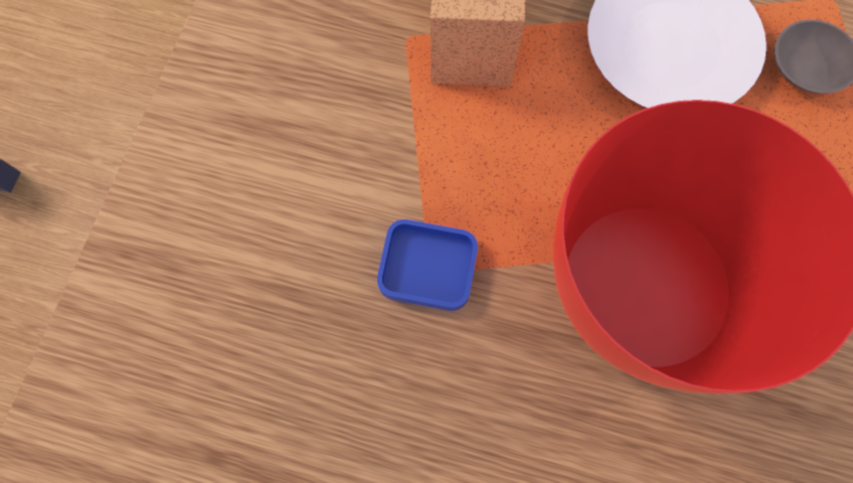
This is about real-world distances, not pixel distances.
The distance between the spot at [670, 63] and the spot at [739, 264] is 24.1 cm.
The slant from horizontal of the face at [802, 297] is 79 deg.
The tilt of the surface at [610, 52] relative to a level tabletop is 23 deg.
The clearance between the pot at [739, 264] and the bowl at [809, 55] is 17.9 cm.
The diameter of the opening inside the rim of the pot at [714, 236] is 23.2 cm.
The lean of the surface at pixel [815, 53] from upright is 88 deg.
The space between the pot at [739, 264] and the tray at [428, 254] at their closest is 8.0 cm.
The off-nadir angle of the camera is 17 deg.
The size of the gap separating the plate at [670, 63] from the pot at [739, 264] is 9.1 cm.
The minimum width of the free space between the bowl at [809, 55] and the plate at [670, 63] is 0.9 cm.
